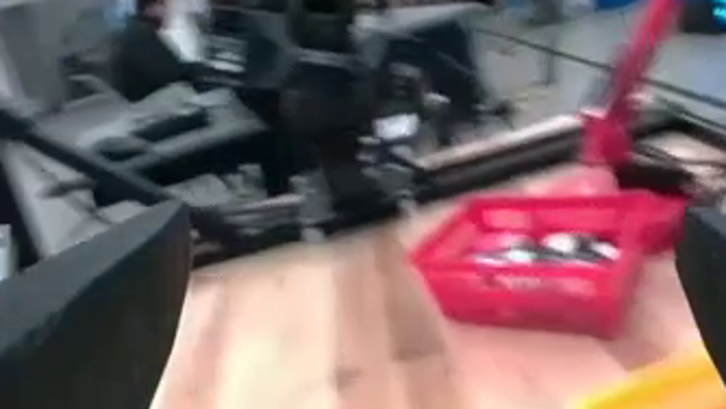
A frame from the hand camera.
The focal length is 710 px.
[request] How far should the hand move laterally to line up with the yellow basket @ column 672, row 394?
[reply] 0.12 metres right
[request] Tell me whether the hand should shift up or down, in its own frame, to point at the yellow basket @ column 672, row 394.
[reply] down
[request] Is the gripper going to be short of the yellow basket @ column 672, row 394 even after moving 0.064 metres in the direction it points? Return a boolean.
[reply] true
